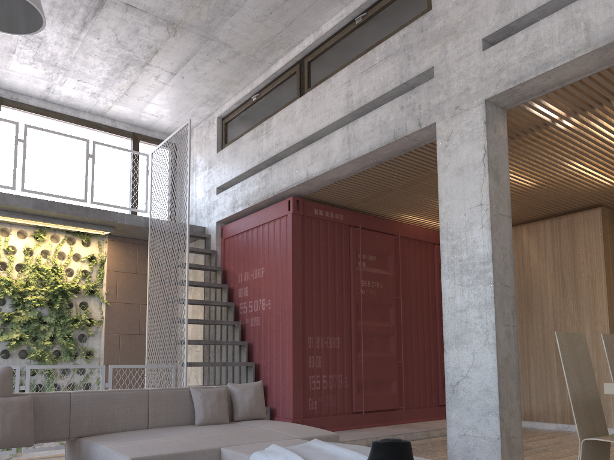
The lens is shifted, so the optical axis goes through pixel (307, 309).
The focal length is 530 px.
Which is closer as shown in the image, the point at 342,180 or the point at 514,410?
the point at 514,410

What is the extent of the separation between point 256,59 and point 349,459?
6125 mm

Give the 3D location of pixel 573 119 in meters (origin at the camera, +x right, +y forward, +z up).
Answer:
(2.52, 4.97, 1.79)

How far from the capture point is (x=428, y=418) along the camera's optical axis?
323 inches

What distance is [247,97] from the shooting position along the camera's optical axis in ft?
26.0

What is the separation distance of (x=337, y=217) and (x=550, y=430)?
440 cm

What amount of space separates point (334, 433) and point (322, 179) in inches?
136

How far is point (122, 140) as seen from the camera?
351 inches

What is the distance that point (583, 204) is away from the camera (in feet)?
24.8

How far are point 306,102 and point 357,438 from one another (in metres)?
4.22

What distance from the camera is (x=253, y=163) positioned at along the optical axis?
7532 millimetres

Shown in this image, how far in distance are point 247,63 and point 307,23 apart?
118 cm

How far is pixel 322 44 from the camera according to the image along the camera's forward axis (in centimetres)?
655

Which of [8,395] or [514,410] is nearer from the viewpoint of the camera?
[8,395]

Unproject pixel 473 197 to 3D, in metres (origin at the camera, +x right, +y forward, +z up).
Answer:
(1.45, 4.56, 0.97)

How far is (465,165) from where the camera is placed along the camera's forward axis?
4652 mm

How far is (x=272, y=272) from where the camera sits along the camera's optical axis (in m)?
7.19

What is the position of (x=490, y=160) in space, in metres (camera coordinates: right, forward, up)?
(1.58, 4.51, 1.27)

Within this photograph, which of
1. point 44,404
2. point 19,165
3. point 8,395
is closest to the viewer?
point 8,395

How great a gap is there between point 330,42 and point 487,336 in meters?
4.20

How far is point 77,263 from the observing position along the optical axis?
8.27 meters

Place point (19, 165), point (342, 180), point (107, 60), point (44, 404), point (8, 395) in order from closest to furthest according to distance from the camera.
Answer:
1. point (8, 395)
2. point (44, 404)
3. point (342, 180)
4. point (107, 60)
5. point (19, 165)

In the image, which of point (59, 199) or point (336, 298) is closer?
point (336, 298)
